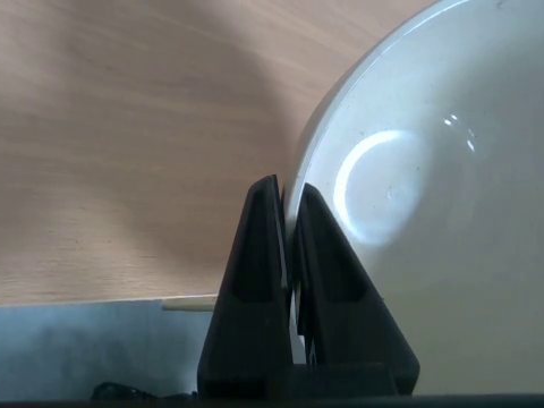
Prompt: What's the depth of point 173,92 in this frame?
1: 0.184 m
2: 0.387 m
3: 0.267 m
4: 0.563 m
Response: 1

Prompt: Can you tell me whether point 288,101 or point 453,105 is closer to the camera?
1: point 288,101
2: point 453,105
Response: 2

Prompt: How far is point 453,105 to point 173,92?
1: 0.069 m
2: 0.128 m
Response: 2

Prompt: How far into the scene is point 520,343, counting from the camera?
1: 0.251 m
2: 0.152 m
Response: 2

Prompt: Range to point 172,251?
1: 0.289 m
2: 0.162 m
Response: 2

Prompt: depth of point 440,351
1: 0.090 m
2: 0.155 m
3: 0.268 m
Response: 2

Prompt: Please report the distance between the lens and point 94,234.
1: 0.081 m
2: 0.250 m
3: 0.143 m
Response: 3

